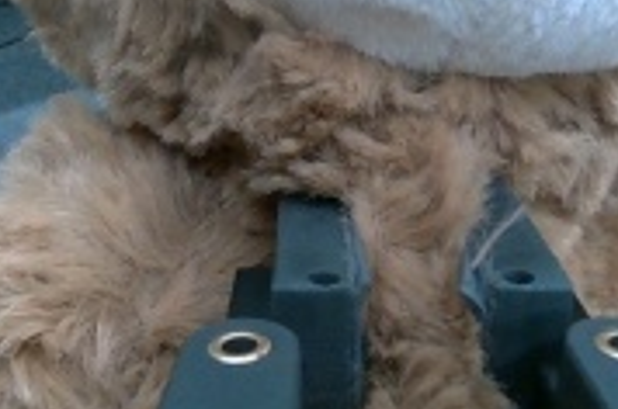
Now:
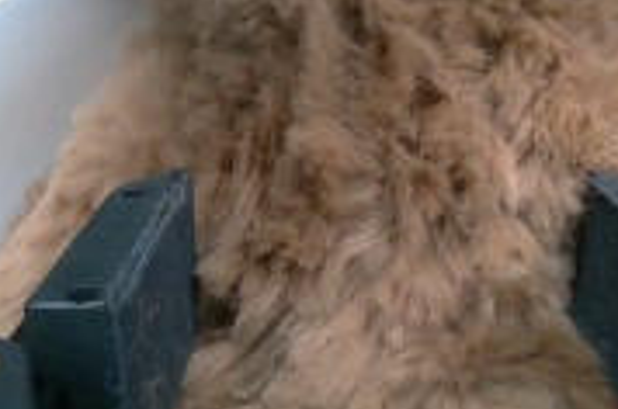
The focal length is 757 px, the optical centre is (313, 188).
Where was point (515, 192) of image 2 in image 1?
hidden
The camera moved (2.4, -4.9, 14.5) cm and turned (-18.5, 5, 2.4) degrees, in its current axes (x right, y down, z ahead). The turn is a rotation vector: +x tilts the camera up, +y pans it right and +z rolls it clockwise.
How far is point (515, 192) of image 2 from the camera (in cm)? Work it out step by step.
Match in image 1: hidden, so can't triangulate
Depth by eye ≈ 9.7 cm
